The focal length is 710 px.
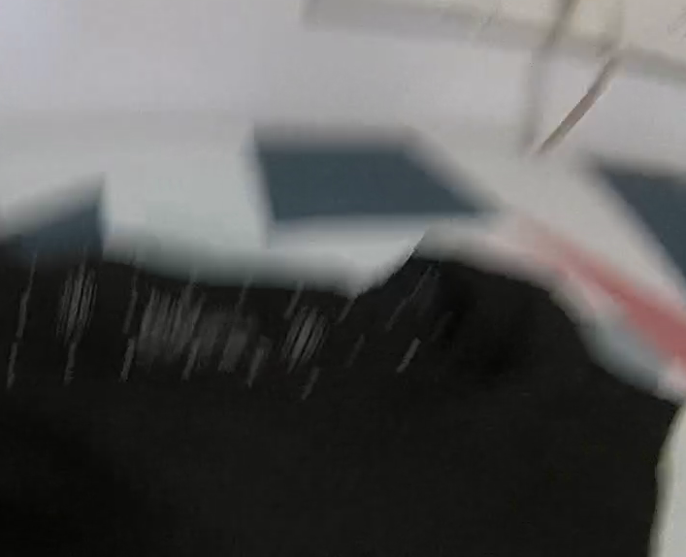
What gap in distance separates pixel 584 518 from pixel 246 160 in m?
0.201

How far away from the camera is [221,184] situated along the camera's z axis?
0.292 meters

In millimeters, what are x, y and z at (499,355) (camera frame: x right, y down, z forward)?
(51, 23, 229)

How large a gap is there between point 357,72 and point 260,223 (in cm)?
10.2

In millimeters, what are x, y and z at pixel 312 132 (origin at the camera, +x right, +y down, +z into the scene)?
(-12, -69, 341)

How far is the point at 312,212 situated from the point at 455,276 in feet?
0.212

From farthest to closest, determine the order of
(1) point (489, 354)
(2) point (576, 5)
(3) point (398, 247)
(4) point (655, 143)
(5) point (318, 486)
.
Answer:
1. (4) point (655, 143)
2. (2) point (576, 5)
3. (3) point (398, 247)
4. (1) point (489, 354)
5. (5) point (318, 486)

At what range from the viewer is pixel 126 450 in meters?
0.169

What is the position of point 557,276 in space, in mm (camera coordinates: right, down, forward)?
(90, -3, 294)

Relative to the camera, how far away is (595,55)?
14.09 inches

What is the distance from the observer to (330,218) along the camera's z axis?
0.943 ft

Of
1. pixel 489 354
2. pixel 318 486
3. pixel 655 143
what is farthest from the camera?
pixel 655 143

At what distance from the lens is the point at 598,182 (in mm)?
371

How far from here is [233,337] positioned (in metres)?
0.217

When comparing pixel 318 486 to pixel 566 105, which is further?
pixel 566 105

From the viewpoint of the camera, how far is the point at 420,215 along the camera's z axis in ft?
0.995

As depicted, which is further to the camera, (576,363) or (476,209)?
(476,209)

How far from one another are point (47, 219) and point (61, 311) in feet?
0.211

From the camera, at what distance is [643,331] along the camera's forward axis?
0.281 metres

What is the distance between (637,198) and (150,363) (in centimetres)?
28.3

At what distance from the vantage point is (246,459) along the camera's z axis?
177 mm

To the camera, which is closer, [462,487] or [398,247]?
[462,487]

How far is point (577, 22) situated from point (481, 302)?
7.22 inches
